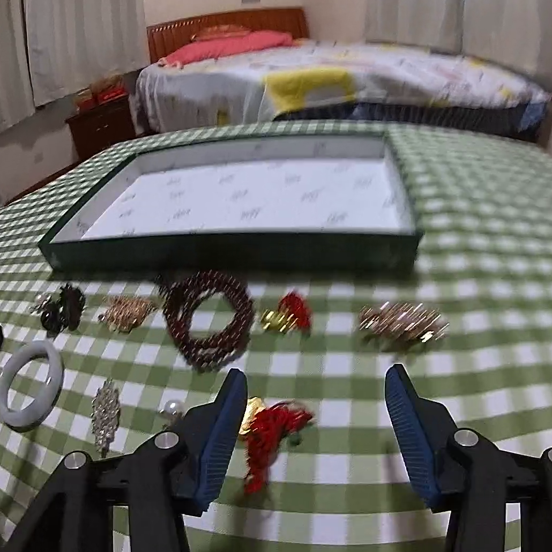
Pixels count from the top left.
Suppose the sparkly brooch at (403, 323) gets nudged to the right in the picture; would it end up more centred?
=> no
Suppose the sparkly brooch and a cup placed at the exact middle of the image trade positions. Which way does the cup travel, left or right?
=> right
